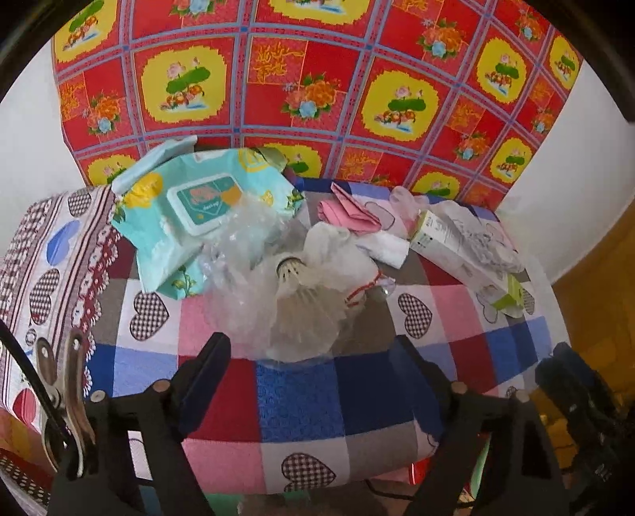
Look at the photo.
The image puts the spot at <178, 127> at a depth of twenty-six centimetres.
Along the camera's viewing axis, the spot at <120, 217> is eighteen centimetres out.
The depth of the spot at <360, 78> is twenty-three centimetres.
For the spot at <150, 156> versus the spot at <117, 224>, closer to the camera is the spot at <117, 224>.
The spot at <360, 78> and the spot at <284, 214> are twenty-one centimetres apart.
